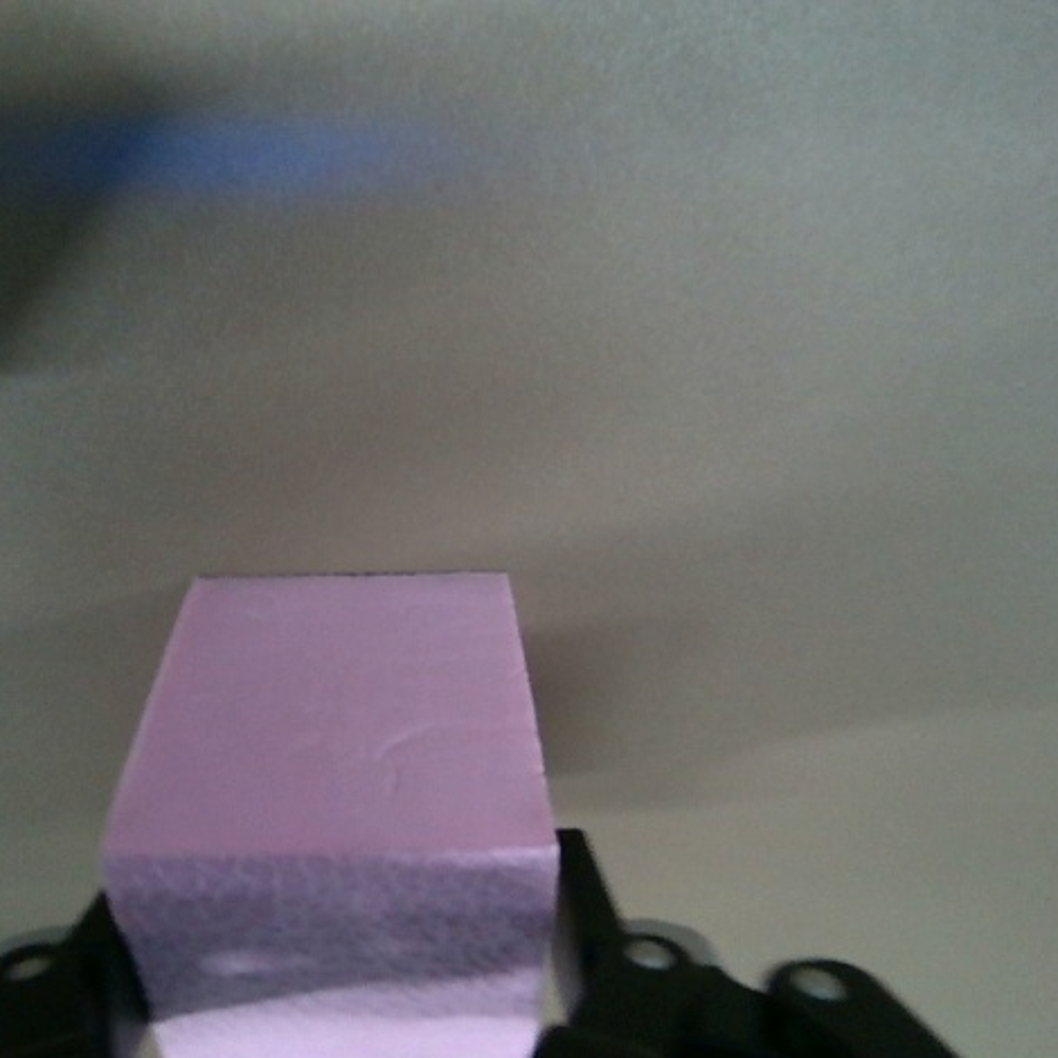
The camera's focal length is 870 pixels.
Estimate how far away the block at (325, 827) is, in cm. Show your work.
Physical size ~ 5.9 cm
Edges: (109, 827), (552, 827)
Apparent size = 552 - 109 = 443 px
Depth = focal length * physical size / apparent size = 870 * 5.9 / 443 = 11.6 cm
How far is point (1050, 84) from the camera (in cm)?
11.9
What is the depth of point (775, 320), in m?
0.137
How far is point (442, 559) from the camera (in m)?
0.161
